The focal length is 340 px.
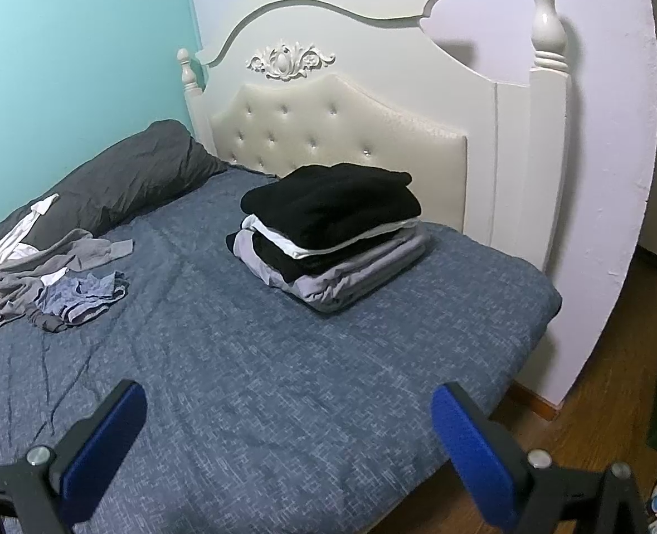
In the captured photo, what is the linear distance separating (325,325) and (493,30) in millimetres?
663

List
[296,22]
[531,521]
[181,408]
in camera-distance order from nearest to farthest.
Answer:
[531,521] < [181,408] < [296,22]

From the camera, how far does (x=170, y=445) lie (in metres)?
0.38

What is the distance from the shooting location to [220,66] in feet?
3.46

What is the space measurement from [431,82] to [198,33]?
1.26 meters

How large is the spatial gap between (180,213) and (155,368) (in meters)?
0.68

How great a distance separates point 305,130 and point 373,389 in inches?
28.97

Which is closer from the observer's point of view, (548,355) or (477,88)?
(477,88)

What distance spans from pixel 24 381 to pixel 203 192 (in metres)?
0.88

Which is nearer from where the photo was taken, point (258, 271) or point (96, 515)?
point (96, 515)

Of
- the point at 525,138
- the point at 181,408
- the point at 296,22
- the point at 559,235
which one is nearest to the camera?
the point at 181,408

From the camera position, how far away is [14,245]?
31.16 inches

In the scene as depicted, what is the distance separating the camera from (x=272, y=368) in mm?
489

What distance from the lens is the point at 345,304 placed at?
575 millimetres

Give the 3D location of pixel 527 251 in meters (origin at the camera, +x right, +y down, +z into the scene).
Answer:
(0.401, -0.036, 0.599)

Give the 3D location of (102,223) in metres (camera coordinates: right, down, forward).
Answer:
(-0.781, -0.162, 0.992)

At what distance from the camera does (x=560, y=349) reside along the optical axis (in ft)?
2.31

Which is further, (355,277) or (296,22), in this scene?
(296,22)

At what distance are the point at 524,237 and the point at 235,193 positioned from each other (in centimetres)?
87.6

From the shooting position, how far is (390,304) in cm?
55.7

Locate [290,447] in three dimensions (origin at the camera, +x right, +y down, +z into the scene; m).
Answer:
(-0.042, 0.219, 0.371)

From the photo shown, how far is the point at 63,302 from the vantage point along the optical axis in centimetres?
62.0

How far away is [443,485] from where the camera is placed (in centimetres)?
76.1
